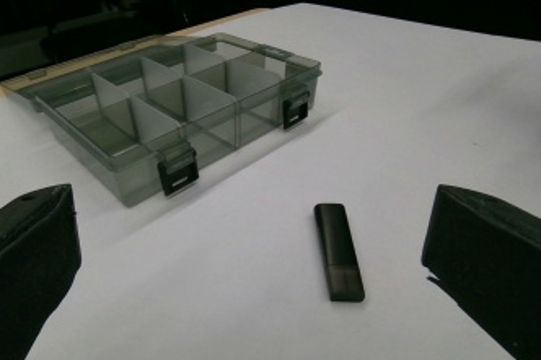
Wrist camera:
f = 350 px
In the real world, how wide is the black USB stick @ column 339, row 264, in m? The black USB stick @ column 339, row 264 has a width of 0.016 meters.
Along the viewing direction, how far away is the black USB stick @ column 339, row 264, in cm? The black USB stick @ column 339, row 264 appears at a camera distance of 17.6 centimeters.
